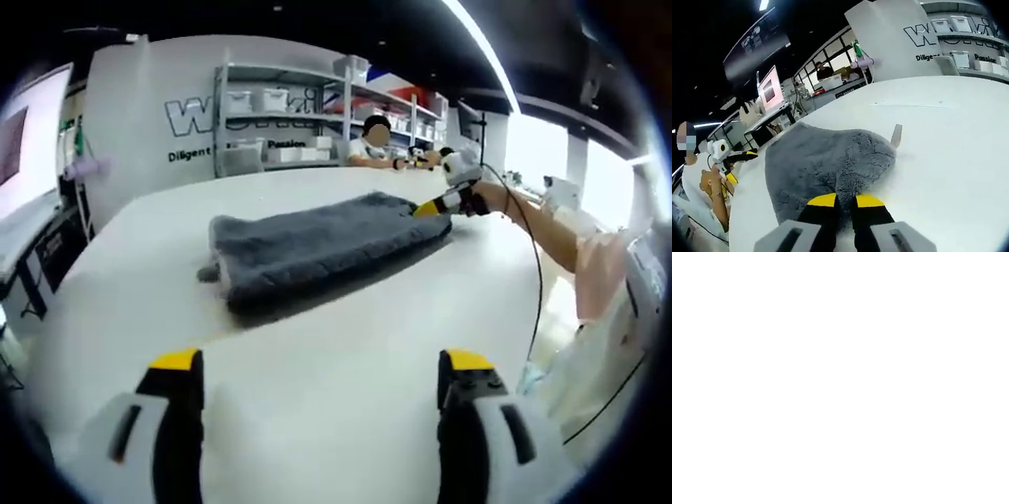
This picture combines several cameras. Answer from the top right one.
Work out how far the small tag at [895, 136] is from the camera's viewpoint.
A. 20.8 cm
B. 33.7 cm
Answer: A
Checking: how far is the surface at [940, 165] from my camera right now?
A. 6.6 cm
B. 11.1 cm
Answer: B
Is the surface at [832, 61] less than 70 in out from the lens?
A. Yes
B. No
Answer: B
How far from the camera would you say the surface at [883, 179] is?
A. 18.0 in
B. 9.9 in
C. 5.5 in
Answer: C
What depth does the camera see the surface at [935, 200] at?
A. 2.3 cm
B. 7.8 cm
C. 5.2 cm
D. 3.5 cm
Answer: B
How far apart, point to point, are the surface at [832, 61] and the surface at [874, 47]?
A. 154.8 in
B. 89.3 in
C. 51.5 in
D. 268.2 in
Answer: B
